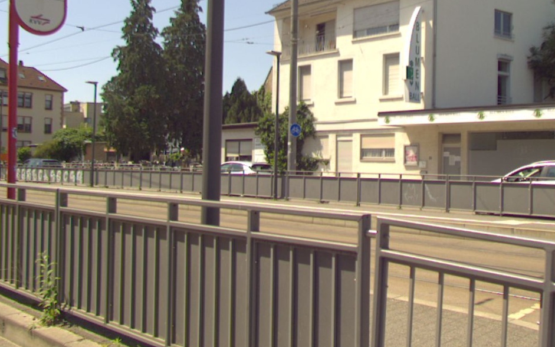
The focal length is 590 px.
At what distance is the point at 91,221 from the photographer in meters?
15.1

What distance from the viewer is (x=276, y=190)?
18.8 meters

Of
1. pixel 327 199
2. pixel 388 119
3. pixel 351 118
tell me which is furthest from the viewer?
pixel 351 118

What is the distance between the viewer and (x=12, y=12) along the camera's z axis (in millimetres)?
5732

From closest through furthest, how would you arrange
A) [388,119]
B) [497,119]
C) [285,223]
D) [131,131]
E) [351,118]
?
[285,223], [497,119], [388,119], [351,118], [131,131]

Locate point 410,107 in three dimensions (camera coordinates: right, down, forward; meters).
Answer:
(6.48, -3.13, 28.01)

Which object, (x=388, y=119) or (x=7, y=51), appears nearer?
(x=7, y=51)

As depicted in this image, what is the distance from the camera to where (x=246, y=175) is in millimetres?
19931

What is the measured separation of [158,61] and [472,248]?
150 ft

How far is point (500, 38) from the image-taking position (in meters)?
30.0

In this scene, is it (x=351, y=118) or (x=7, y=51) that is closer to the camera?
(x=7, y=51)

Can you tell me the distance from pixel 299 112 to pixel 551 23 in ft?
49.9

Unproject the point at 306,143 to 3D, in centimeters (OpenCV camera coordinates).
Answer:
(169, -166, 3305)

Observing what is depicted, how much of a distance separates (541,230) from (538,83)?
24.7 metres

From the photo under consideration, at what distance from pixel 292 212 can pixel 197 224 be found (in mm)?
2331

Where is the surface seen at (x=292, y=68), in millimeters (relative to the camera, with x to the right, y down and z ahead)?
(886, -5864, 33759)

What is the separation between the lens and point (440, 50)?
2755 cm

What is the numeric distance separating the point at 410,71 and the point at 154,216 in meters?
15.2

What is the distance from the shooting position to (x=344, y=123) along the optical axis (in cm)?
3090

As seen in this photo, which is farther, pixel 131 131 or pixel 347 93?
pixel 131 131

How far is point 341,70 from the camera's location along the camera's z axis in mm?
31445

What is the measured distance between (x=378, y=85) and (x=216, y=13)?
26696 millimetres

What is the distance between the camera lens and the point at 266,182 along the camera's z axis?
757 inches
